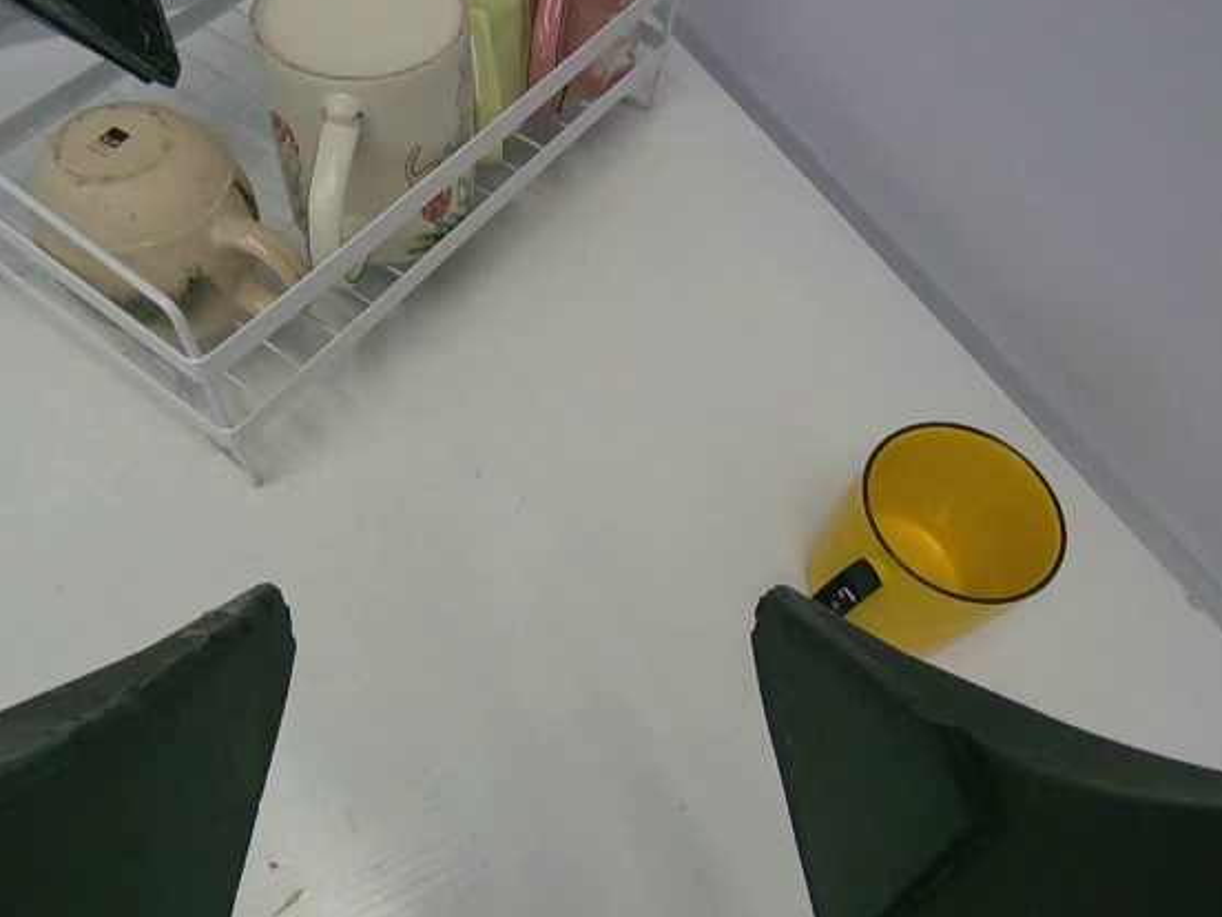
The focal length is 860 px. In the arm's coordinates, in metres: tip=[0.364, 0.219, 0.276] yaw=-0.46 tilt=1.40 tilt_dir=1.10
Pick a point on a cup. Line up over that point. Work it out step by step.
Cup: at (364, 43)
Spot straight below the gripper: (496, 834)
Gap right in the picture ≈ -0.069 m
Gap up in the picture ≈ 0.313 m
Picture right, in the arm's axes = (cos(yaw), sin(yaw)) = (cos(-0.46), sin(-0.46)) = (0.896, -0.444)
Picture up, in the arm's axes = (-sin(yaw), cos(yaw)) = (0.444, 0.896)
Move = gap right × picture right + gap up × picture up = -0.069 × (0.896, -0.444) + 0.313 × (0.444, 0.896) = (0.077, 0.311) m
Goal = tip + move = (0.364, 0.219) + (0.077, 0.311) = (0.441, 0.530) m
Length of the move = √(0.077² + 0.311²) = 0.320 m
Lined up to begin with (within 0.02 m)? 0.320 ≥ 0.02, so no
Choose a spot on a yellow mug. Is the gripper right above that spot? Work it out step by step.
Yellow mug: at (944, 534)
Spot straight below the gripper: (496, 834)
Gap right in the picture ≈ 0.222 m
Gap up in the picture ≈ 0.139 m
Picture right, in the arm's axes = (cos(yaw), sin(yaw)) = (cos(-0.46), sin(-0.46)) = (0.896, -0.444)
Picture up, in the arm's axes = (-sin(yaw), cos(yaw)) = (0.444, 0.896)
Move = gap right × picture right + gap up × picture up = 0.222 × (0.896, -0.444) + 0.139 × (0.444, 0.896) = (0.261, 0.026) m
Goal = tip + move = (0.364, 0.219) + (0.261, 0.026) = (0.625, 0.245) m
Length of the move = √(0.261² + 0.026²) = 0.262 m
Lined up (within 0.02 m)? 0.262 ≥ 0.02, so no
